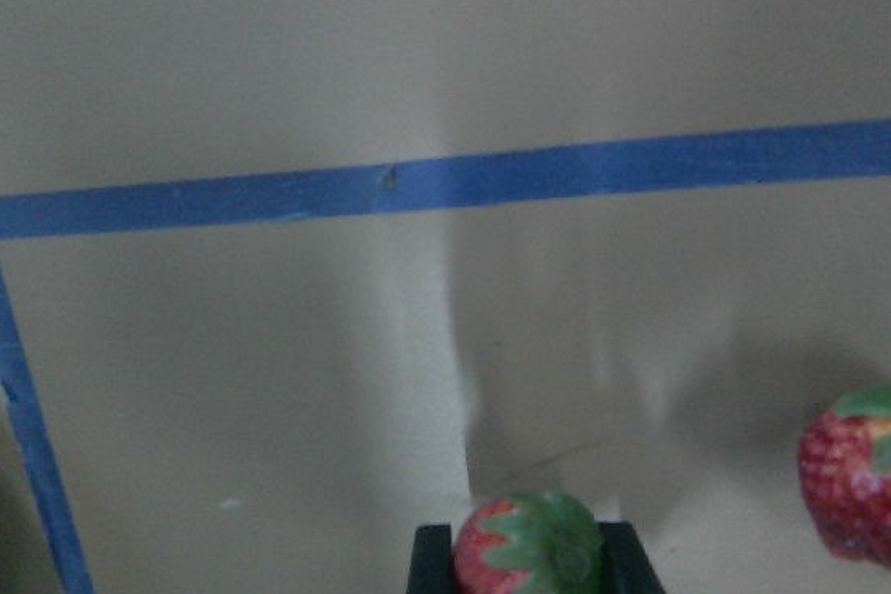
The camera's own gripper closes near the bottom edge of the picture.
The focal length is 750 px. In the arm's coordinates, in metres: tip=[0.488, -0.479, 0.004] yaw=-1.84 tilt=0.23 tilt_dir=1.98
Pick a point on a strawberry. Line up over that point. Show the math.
Strawberry: pixel (888, 461)
Spot straight below the gripper: (524, 571)
Offset right in the picture ≈ 0.062 m
Offset up in the picture ≈ 0.039 m
Picture right, in the arm's axes = (cos(yaw), sin(yaw)) = (cos(-1.84), sin(-1.84)) = (-0.266, -0.964)
Picture up, in the arm's axes = (-sin(yaw), cos(yaw)) = (0.964, -0.266)
Move = offset right × picture right + offset up × picture up = 0.062 × (-0.266, -0.964) + 0.039 × (0.964, -0.266) = (0.021, -0.070) m
Goal = tip + move = (0.488, -0.479) + (0.021, -0.070) = (0.509, -0.549) m
Length of the move = √(0.021² + (-0.070)²) = 0.073 m
Lined up before the move (within 0.02 m)? 0.073 ≥ 0.02, so no
